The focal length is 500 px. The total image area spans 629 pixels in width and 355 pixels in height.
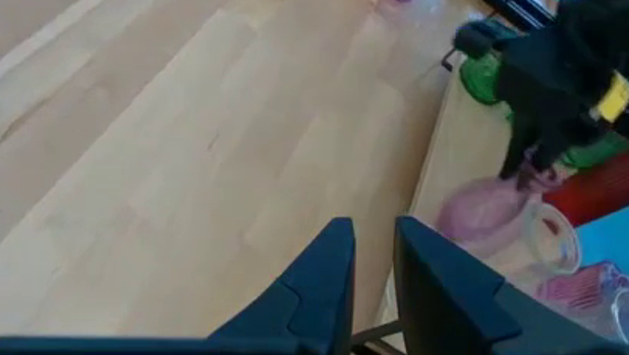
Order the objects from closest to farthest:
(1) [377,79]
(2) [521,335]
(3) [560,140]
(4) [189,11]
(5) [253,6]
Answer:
(2) [521,335], (3) [560,140], (4) [189,11], (5) [253,6], (1) [377,79]

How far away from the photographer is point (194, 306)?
381mm

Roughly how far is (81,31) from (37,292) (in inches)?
8.70

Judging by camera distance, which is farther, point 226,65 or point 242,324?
point 226,65

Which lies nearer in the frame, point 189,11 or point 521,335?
point 521,335

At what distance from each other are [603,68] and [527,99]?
0.044 metres

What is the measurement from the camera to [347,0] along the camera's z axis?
0.616 metres

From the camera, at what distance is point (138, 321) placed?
0.358 meters

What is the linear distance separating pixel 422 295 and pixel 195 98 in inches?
15.83

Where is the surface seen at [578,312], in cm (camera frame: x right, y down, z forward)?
(18.2, 9.2, 34.5)

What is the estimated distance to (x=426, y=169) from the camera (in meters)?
0.489

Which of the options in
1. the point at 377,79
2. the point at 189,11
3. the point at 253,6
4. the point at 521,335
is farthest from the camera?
the point at 377,79

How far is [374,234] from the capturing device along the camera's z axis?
483 mm

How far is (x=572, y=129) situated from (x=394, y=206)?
0.210m

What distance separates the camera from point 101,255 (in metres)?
0.365

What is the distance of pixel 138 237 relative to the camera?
0.381 metres

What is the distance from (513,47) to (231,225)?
0.254 meters

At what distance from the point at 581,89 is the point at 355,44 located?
342 mm

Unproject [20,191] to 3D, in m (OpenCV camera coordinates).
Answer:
(-0.207, 0.010, 0.356)

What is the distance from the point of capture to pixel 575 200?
0.518 metres

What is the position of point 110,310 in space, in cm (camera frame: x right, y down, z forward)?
(-14.0, 9.2, 35.3)

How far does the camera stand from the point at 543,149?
0.363 m

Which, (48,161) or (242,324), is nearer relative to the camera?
(242,324)
